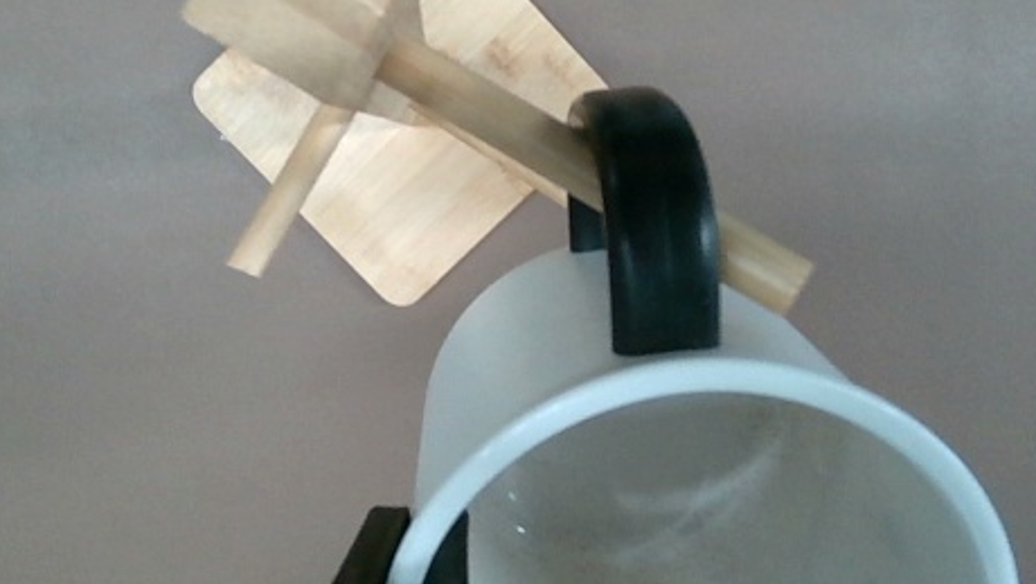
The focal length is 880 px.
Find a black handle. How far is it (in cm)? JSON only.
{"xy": [658, 226], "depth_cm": 12.3}
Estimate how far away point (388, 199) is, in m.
0.460
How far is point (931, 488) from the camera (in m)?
0.133
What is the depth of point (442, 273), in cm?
46.5
